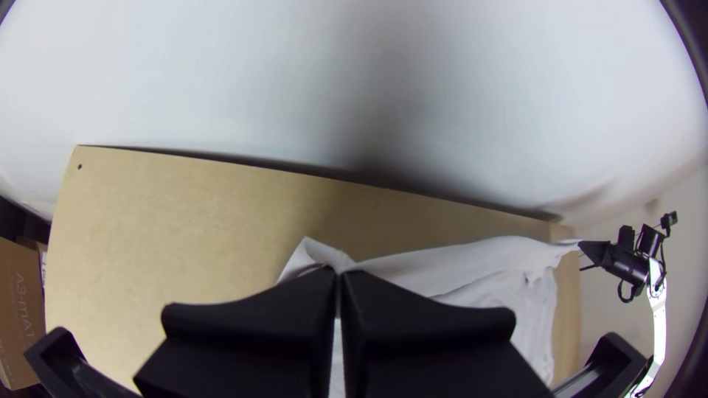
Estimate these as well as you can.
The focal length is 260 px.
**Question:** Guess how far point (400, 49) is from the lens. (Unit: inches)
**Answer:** That's 5.6 in.

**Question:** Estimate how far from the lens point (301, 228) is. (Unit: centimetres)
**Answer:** 24.9 cm from the camera.

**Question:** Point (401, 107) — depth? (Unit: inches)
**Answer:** Around 7.8 in.

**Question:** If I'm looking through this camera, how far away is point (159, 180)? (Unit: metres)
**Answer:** About 0.206 m.

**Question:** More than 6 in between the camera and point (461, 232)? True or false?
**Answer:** true

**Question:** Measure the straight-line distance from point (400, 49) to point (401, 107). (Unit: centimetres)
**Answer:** roughly 6.2 cm

